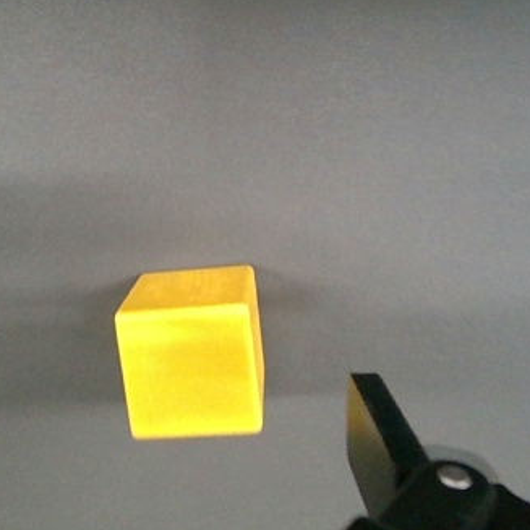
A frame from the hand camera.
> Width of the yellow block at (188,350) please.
Approximately 0.05 m.
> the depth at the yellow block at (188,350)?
Approximately 0.22 m.
